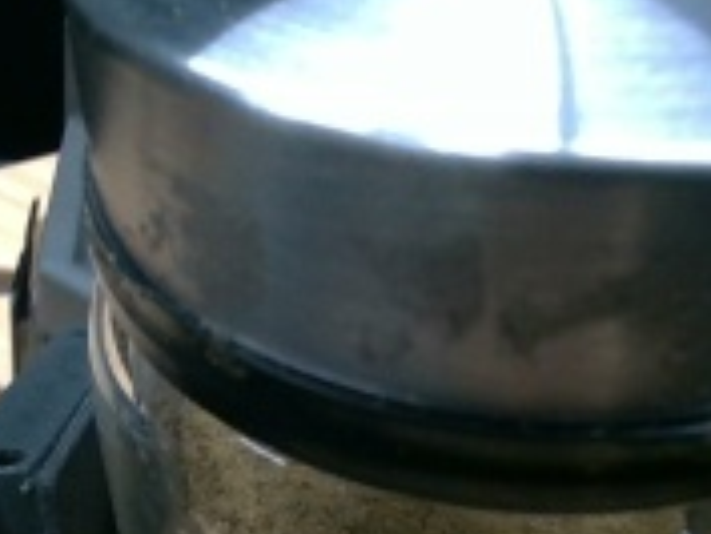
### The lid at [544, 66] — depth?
53 mm

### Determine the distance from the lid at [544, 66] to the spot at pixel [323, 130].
15 mm

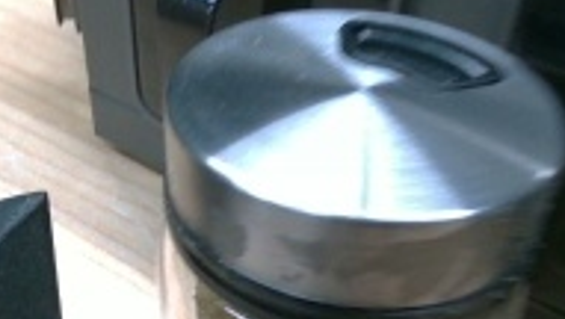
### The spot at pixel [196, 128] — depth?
79 mm

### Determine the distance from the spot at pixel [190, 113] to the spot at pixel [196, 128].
4 mm

